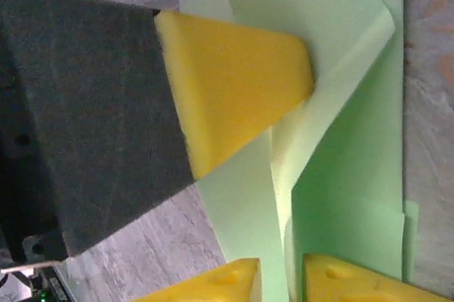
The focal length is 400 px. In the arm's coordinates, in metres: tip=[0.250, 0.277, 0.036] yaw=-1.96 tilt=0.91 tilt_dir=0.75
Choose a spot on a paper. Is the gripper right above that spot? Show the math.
Paper: pixel (348, 145)
Where the gripper would land: (335, 252)
Error right in the image ≈ 0.004 m
Error up in the image ≈ 0.029 m
Image right, in the arm's axes = (cos(yaw), sin(yaw)) = (cos(-1.96), sin(-1.96)) = (-0.379, -0.925)
Image up, in the arm's axes = (-sin(yaw), cos(yaw)) = (0.925, -0.379)
Move = error right × image right + error up × image up = 0.004 × (-0.379, -0.925) + 0.029 × (0.925, -0.379) = (0.025, -0.015) m
Target = tip + move = (0.250, 0.277) + (0.025, -0.015) = (0.275, 0.262) m
Distance to move = √(0.025² + (-0.015)²) = 0.029 m
Lined up (within 0.02 m)? 0.029 ≥ 0.02, so no
